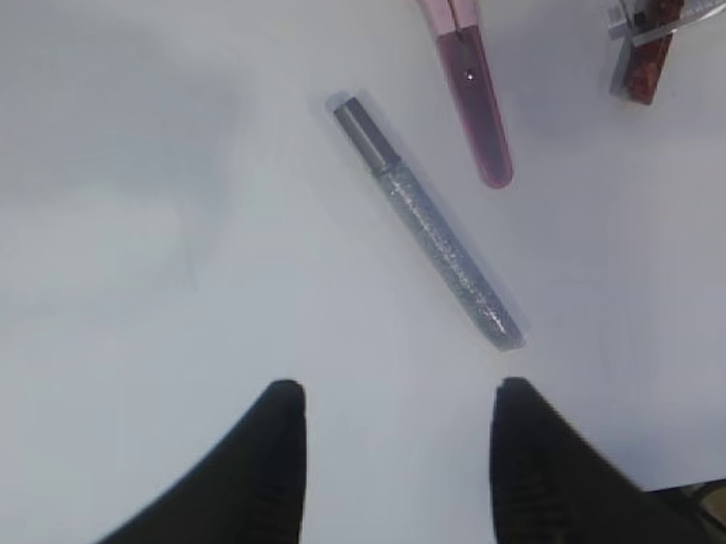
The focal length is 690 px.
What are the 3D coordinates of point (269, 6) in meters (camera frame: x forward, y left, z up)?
(0.279, 0.038, 0.108)

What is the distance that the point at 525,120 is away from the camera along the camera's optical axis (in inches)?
11.81

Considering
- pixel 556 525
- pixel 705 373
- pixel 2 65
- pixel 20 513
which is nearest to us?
pixel 556 525

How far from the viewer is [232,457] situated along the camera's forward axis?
0.092 metres

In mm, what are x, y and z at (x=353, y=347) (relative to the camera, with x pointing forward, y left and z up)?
(304, 4, -33)

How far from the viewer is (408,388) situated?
31.0 cm

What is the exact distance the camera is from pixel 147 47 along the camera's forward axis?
0.905 feet

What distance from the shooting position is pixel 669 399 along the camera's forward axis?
1.078ft

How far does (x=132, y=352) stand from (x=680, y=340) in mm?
247

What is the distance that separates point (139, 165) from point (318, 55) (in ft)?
0.280

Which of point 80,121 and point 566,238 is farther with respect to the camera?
point 566,238

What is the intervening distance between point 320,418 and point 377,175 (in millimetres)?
109

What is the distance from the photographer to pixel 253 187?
0.947 ft

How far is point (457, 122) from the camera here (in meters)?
0.296

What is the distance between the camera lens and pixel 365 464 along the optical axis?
31.3 centimetres

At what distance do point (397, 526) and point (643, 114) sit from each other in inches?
8.54

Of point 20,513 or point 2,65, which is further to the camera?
point 20,513

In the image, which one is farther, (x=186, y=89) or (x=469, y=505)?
(x=469, y=505)

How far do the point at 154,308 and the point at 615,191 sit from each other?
0.683ft

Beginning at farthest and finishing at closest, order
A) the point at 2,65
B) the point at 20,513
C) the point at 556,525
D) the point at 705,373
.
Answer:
the point at 705,373
the point at 20,513
the point at 2,65
the point at 556,525

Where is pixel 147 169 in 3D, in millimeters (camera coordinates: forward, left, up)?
(282, 87, 42)

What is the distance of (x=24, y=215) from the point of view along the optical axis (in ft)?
0.917
